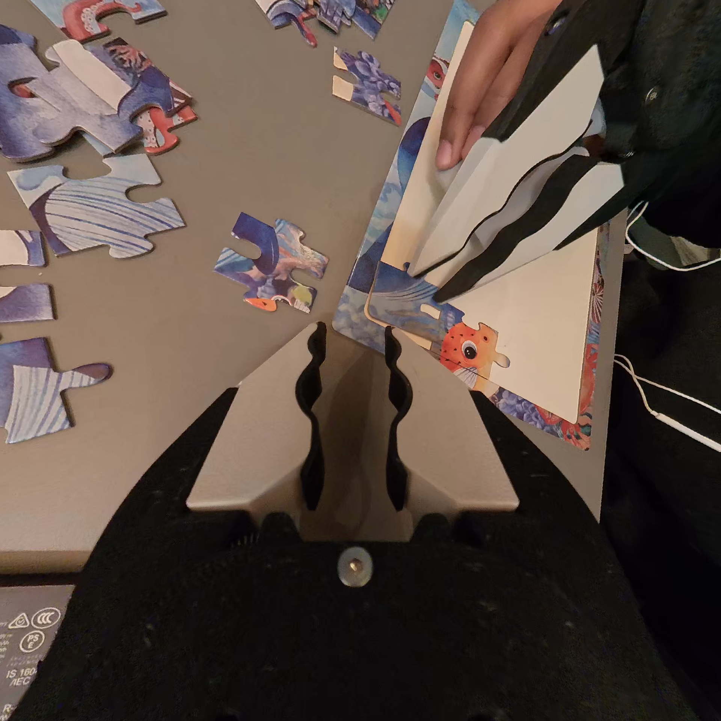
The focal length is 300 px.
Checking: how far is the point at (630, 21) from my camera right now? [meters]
~0.106 m.

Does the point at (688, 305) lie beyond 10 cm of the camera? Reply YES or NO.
YES.

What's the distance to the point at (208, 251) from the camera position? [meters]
~0.137 m.

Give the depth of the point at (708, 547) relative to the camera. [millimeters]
~202 mm.

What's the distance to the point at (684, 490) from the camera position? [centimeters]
~21.2 cm.

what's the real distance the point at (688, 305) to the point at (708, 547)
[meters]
~0.191 m.

